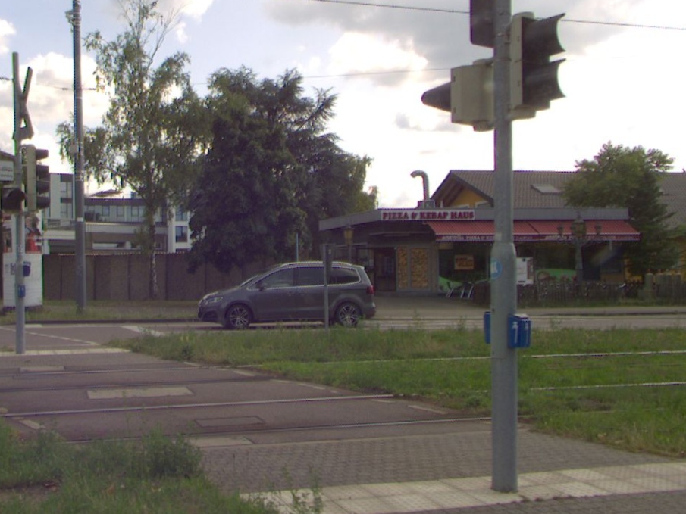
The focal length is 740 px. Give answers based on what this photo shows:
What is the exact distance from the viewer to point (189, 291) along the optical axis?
36.0 metres

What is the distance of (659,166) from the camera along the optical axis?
39.2 meters

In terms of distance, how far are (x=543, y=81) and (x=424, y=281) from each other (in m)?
32.2

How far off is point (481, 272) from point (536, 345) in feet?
122

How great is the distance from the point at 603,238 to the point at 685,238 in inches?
128

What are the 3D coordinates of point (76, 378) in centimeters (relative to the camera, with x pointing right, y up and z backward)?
(-363, -162, -973)

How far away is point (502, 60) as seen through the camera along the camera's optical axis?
517 centimetres

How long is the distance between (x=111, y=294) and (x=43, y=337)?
2128 cm

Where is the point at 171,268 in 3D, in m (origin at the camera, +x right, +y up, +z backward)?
(-8.51, -0.56, -36.20)

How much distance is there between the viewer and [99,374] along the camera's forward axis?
33.4 ft

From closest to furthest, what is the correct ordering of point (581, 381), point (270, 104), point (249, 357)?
point (581, 381)
point (249, 357)
point (270, 104)

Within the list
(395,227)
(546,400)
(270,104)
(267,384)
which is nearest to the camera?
(546,400)

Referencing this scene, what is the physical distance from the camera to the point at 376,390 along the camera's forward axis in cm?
962

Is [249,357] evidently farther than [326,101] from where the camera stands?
No

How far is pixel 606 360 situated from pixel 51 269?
3170 centimetres

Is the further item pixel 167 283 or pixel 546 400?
pixel 167 283

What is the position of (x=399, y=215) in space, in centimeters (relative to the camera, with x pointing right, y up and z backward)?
(241, 183, -3486)

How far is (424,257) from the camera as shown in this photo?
121ft

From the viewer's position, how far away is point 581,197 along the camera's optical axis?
132 ft

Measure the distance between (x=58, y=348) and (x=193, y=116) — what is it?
20.1 m

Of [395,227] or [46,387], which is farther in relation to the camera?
[395,227]

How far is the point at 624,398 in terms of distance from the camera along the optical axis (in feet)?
30.0

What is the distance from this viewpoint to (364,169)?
72.3 metres
